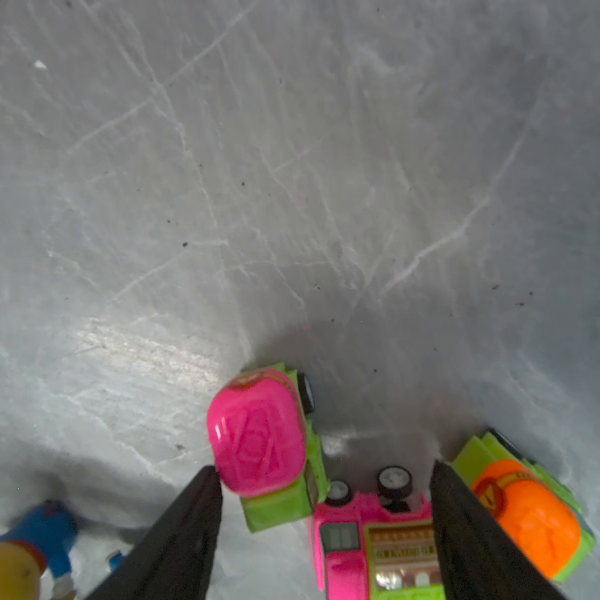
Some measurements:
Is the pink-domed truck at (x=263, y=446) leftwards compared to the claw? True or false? true
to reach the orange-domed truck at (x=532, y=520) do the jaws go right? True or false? true
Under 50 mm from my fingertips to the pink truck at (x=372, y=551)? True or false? true
